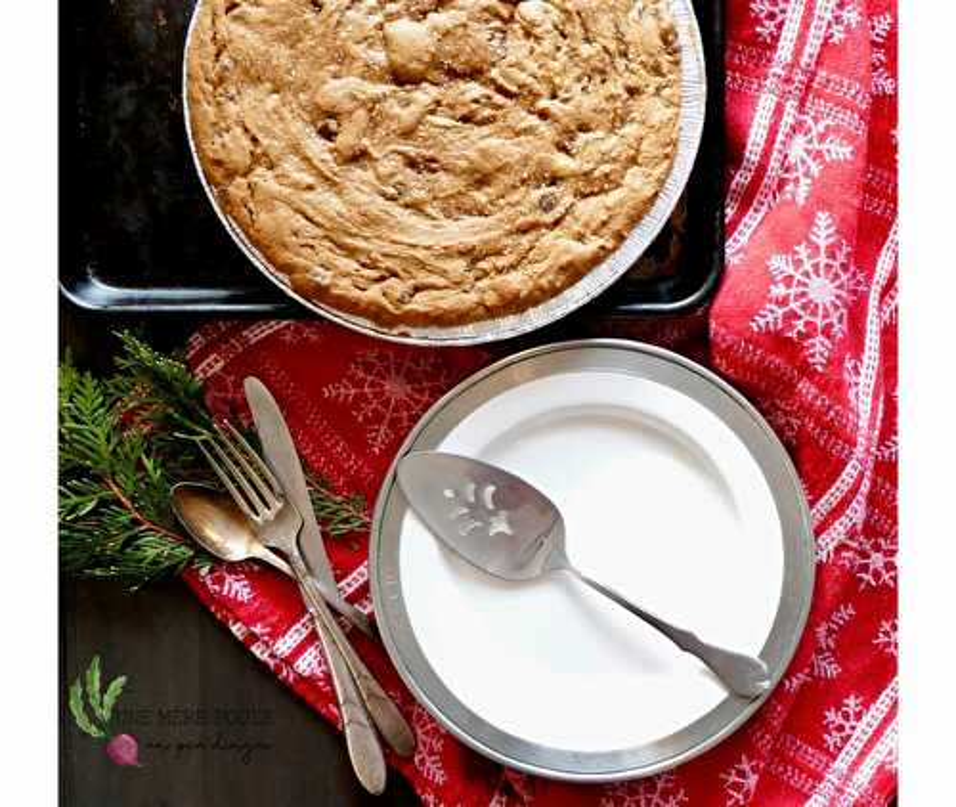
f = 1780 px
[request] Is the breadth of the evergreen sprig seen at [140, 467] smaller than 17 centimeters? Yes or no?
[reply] Yes.
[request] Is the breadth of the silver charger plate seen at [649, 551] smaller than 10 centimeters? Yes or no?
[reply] No.
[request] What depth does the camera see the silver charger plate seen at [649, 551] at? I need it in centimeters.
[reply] The depth is 88.3 centimeters.
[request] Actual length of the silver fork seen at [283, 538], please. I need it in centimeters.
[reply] Best guess, 19.8 centimeters.
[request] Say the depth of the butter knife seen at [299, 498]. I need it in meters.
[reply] 0.895 meters from the camera.
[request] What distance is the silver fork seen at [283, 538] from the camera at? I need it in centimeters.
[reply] 89.2 centimeters or so.
